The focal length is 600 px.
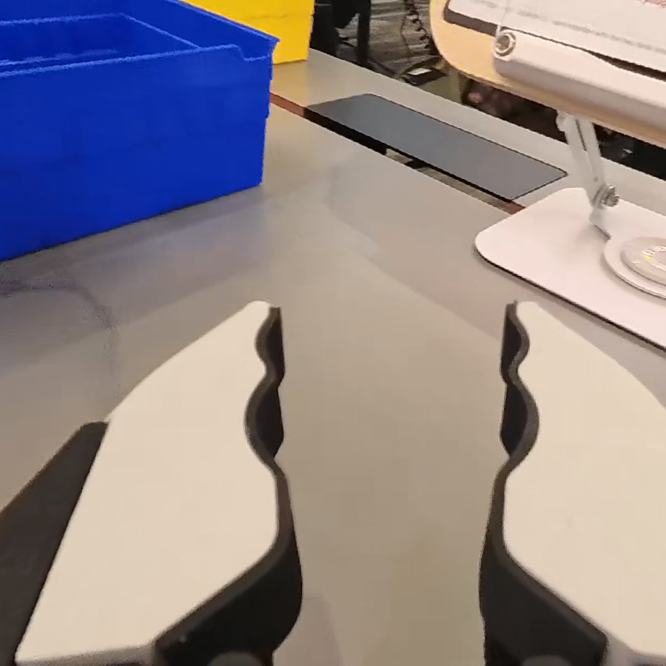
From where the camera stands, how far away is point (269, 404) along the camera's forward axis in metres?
0.10

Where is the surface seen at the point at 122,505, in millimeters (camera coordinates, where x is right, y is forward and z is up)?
(-26, 80, -22)

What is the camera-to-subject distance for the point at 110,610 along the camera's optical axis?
0.220 feet

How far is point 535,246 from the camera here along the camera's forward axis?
0.41m

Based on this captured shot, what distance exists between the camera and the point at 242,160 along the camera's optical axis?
442 millimetres

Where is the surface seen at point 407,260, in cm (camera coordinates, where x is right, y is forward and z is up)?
(5.2, 38.9, 4.7)

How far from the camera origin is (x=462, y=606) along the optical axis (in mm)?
204

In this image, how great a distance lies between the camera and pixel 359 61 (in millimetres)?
1297

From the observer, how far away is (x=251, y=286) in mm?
359

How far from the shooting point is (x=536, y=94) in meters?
0.31

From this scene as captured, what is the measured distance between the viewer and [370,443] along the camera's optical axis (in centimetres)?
26.3
